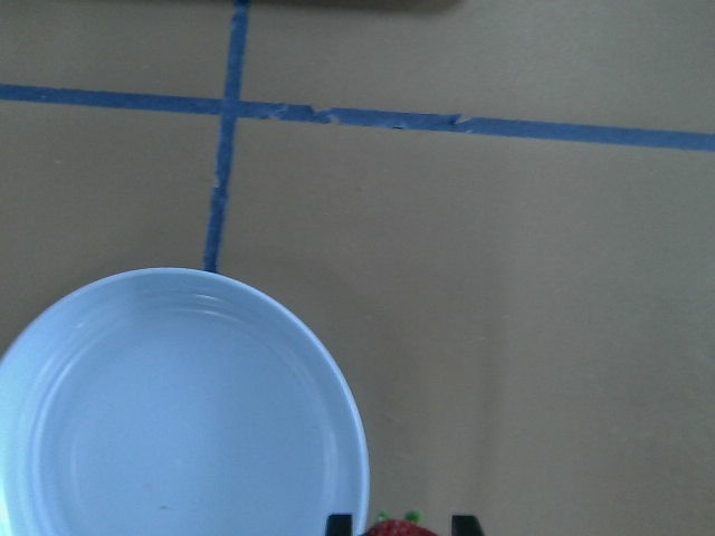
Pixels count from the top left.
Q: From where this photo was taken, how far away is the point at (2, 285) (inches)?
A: 12.3 in.
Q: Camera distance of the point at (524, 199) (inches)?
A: 11.6 in.
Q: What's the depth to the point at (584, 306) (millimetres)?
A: 286 mm.
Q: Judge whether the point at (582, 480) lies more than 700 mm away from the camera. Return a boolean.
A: False
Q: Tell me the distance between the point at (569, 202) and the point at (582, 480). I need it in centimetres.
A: 15.3 cm.
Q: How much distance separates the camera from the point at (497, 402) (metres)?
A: 0.288 m.
